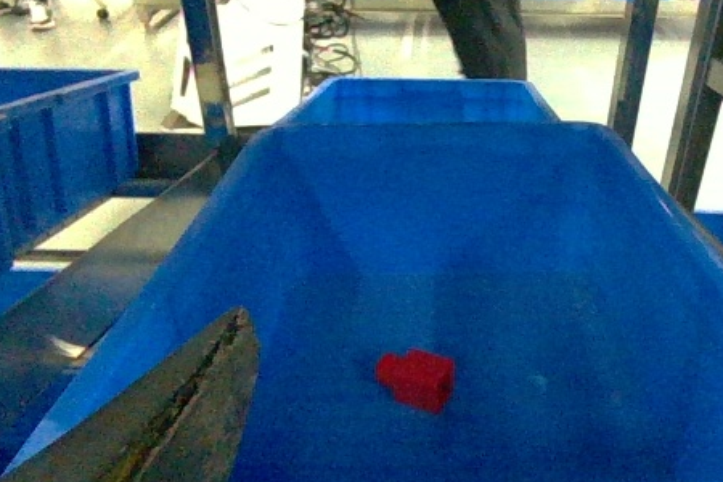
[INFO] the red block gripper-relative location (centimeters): left: 4.0, then down: 29.5, then forward: 28.0
